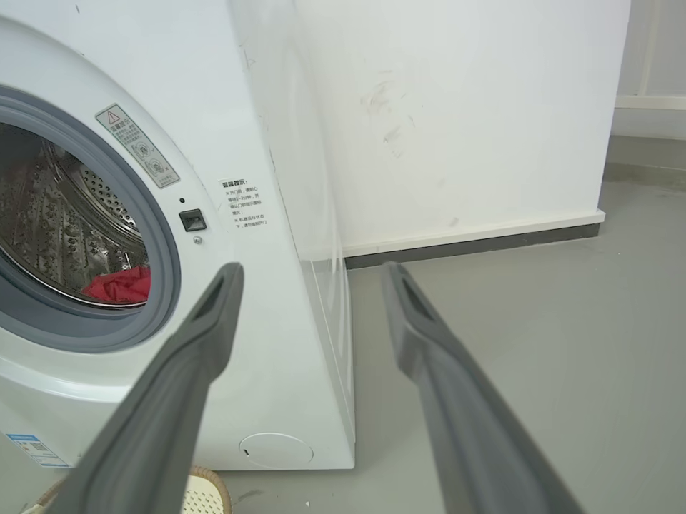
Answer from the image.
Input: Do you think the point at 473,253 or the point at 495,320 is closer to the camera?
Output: The point at 495,320.
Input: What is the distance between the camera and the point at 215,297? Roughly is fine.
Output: 9 centimeters.
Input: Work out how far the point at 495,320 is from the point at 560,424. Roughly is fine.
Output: 25 centimeters.
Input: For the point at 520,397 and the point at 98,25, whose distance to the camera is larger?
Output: The point at 520,397.
